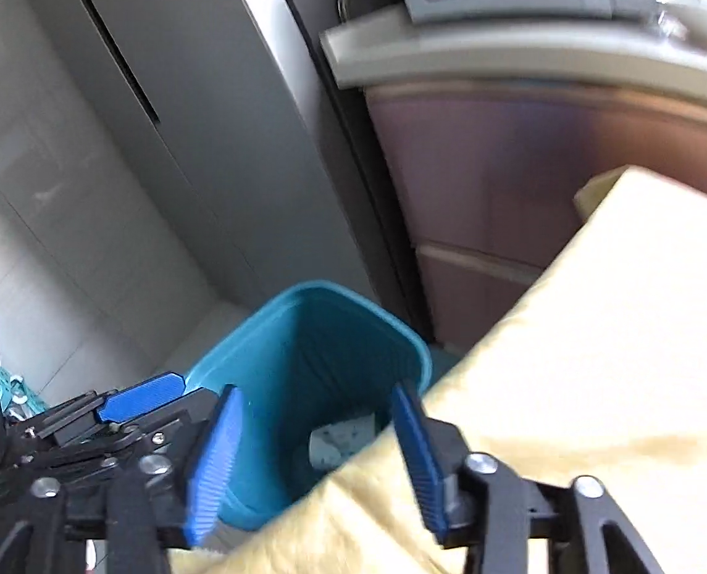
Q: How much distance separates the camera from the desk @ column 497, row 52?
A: about 38.0cm
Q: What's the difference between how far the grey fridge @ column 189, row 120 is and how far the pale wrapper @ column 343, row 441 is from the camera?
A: about 32.0cm
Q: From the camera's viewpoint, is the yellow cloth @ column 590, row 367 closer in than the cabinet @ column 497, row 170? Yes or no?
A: yes
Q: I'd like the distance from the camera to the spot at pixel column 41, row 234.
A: about 96.0cm
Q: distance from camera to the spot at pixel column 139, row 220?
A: about 124.2cm
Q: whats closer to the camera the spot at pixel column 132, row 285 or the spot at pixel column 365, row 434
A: the spot at pixel column 365, row 434
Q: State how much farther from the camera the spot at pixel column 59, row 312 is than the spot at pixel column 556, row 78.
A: about 70.6cm
